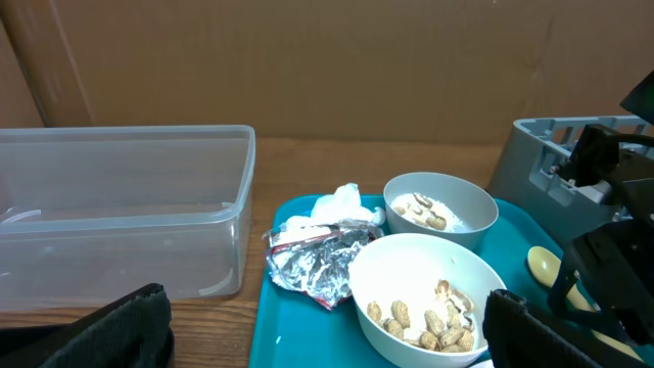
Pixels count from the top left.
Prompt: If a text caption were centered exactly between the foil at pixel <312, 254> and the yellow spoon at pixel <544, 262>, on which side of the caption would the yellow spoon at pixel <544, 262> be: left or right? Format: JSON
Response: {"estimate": "right"}

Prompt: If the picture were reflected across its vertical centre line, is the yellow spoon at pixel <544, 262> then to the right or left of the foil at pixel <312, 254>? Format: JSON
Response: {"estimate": "left"}

